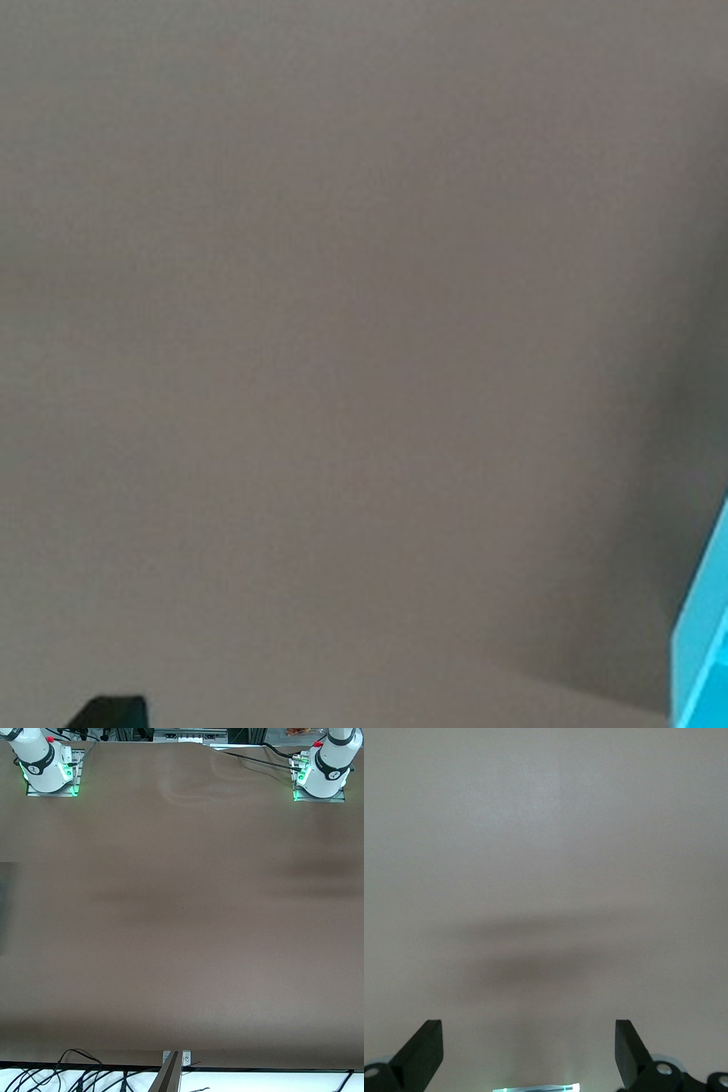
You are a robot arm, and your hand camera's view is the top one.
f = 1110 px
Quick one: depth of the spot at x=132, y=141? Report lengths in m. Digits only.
0.565
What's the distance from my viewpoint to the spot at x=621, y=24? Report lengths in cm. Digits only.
50.8
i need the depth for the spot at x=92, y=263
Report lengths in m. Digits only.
0.586
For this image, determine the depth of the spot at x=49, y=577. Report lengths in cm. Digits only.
64.0
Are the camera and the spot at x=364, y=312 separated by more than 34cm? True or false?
true
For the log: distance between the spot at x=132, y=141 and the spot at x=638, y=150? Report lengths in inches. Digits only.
9.8
